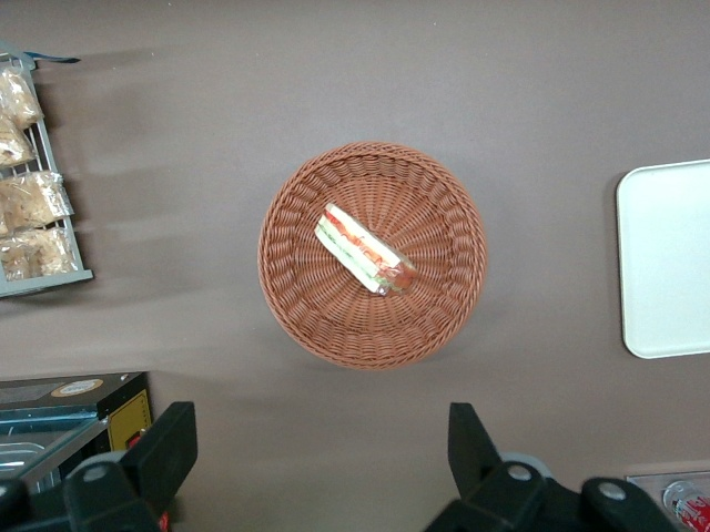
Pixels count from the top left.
(1) Can you tell how far the round reddish-brown wicker basket seen at 310,316 is from the camera (centimetres)?
Solution: 59.8
(2) Along the gripper frame's vertical axis, how far is the sandwich seen at 364,251 from where the gripper points (centimetres)? Use signs: + is down.
Solution: -1.9
(3) Lateral offset, tool tip to the sandwich seen at 364,251 (centimetres)? Use signs: + is right.
Solution: 2.2
(4) Along the tool's pointing axis, how far past the tip is the sandwich seen at 364,251 (centimetres)?
Solution: 35.1
(5) How far must the arm move sideways so the gripper is aligned with the round reddish-brown wicker basket seen at 310,316 (centimetres)? Positive means right.
Solution: -5.2
